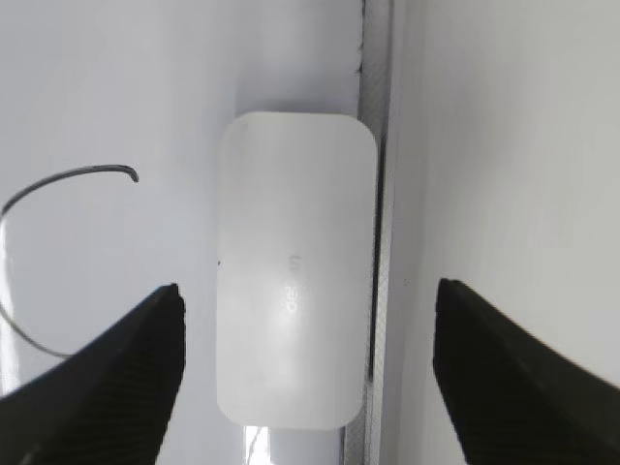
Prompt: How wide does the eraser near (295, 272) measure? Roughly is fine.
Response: 7 cm.

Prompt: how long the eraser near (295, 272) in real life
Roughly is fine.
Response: 14 cm.

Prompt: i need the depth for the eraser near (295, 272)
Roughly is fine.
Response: 21 cm.

